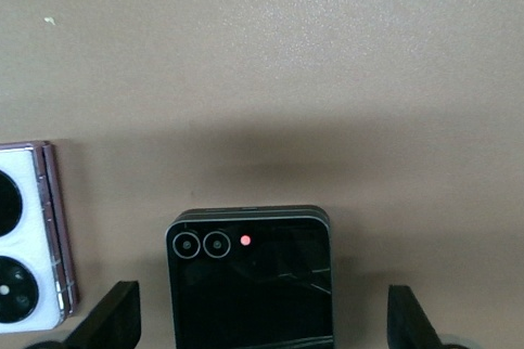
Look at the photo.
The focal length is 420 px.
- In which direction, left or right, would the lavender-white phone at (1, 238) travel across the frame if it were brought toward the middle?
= right
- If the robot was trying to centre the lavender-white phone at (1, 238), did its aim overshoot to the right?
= yes
